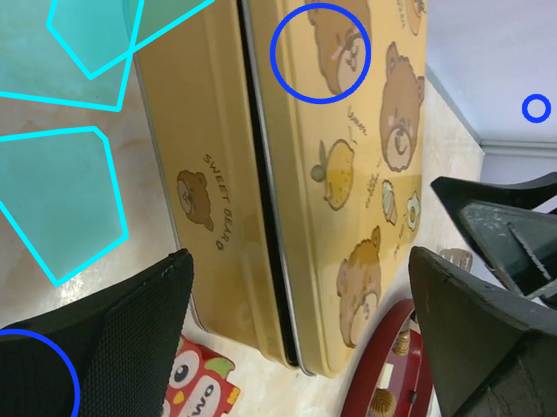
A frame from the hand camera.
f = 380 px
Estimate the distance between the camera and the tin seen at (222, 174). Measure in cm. Approx. 15 cm
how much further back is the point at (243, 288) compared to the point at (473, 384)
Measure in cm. Approx. 8 cm
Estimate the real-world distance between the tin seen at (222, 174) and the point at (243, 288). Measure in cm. Approx. 5 cm
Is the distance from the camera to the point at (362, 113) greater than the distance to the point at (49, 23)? Yes
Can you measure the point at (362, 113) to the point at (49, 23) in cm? Approx. 13 cm
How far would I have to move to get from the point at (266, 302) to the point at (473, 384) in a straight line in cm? Approx. 9 cm
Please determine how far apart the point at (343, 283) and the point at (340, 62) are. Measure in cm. Approx. 10 cm
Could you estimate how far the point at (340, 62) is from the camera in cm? Approx. 15 cm
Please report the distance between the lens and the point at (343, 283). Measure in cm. Approx. 17 cm
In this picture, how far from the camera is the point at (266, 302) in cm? Approx. 16 cm
